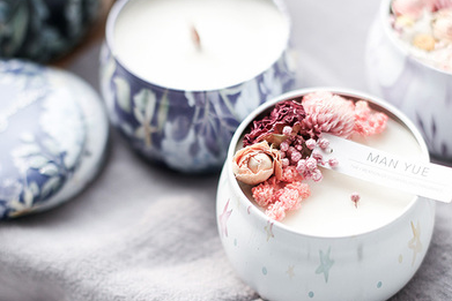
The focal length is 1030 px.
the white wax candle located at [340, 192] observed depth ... 0.372 meters
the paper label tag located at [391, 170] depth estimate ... 0.367 meters
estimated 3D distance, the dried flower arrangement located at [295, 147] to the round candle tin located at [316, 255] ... 0.048 meters
